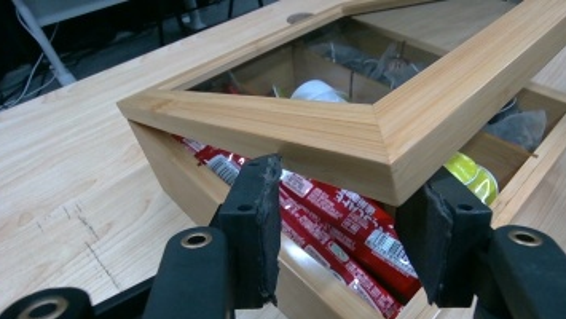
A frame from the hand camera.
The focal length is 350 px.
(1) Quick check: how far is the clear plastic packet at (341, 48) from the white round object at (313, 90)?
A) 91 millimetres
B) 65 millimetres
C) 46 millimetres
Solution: B
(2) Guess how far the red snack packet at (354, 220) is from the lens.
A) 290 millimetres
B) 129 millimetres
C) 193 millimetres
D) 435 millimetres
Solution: C
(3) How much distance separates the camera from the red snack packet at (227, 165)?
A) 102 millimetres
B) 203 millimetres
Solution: B
